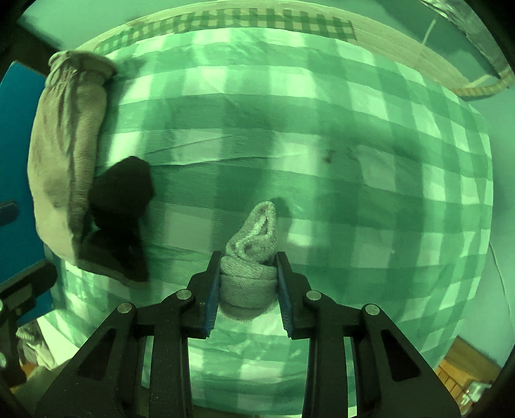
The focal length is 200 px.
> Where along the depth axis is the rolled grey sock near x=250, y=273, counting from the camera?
96 mm
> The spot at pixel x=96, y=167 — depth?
138 mm
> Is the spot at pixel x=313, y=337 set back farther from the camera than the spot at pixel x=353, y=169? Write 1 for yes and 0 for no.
0
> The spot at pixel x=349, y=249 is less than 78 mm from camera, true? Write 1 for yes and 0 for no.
0
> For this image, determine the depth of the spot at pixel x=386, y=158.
122 mm
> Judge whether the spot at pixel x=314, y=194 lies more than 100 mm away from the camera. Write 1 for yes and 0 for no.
1
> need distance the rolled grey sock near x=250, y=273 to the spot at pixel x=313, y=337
47 mm
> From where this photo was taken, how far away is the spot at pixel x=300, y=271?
128 mm
